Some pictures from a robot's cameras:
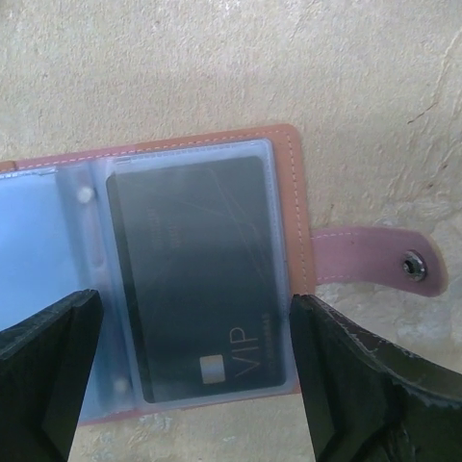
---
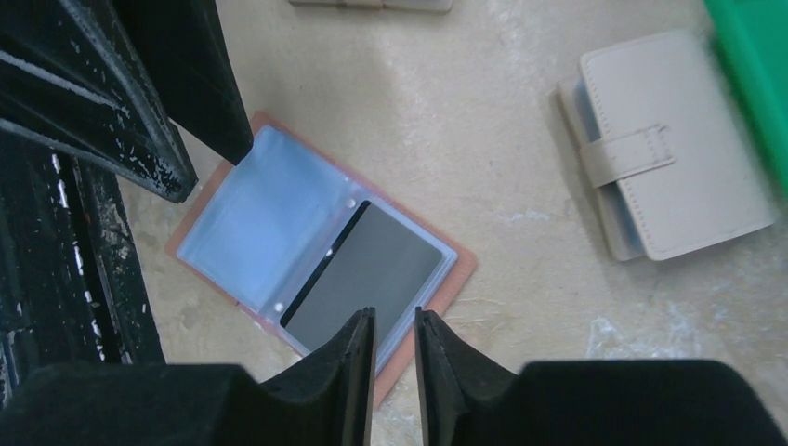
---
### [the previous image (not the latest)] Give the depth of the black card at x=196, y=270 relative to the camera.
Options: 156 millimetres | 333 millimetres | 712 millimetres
156 millimetres

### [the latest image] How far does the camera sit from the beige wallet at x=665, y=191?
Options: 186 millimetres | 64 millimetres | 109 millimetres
186 millimetres

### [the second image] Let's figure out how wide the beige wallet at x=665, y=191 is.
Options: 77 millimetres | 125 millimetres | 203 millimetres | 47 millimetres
77 millimetres

